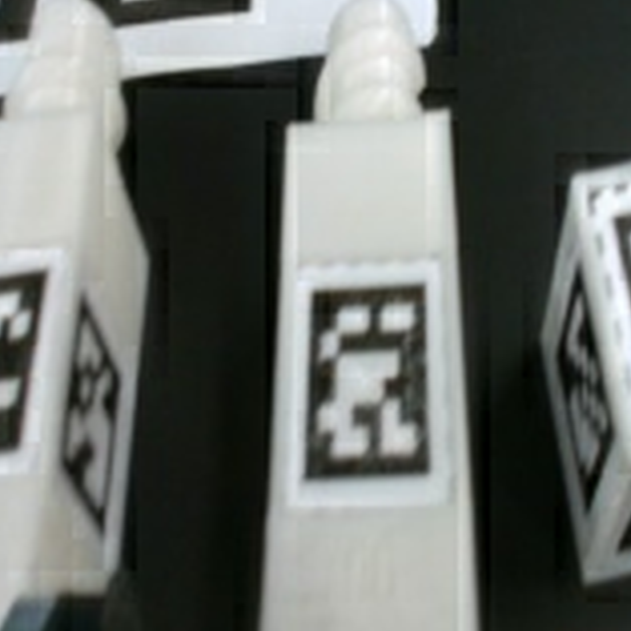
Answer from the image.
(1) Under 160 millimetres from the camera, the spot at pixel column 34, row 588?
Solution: yep
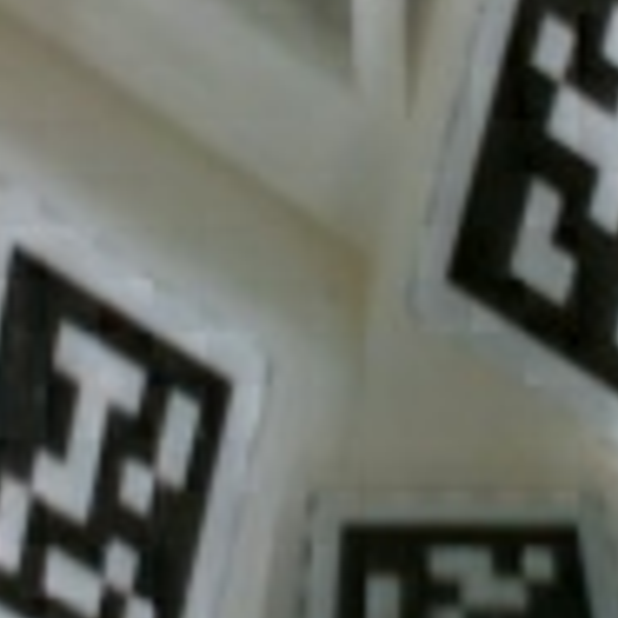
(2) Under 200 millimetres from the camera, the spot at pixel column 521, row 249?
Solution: yep
